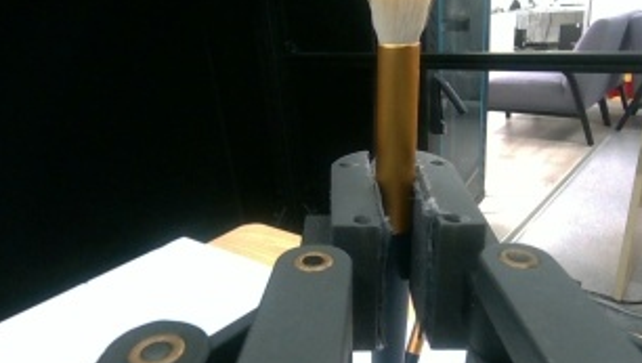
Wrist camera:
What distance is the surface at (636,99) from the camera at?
Its depth is about 3242 millimeters.
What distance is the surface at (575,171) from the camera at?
Its depth is about 2448 millimeters.
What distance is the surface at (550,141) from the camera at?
Its depth is about 2979 millimeters.
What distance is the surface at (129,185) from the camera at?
Its depth is about 1220 millimeters.
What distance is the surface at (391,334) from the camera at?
Its depth is about 109 millimeters.
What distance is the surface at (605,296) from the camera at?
Its depth is about 1413 millimeters.
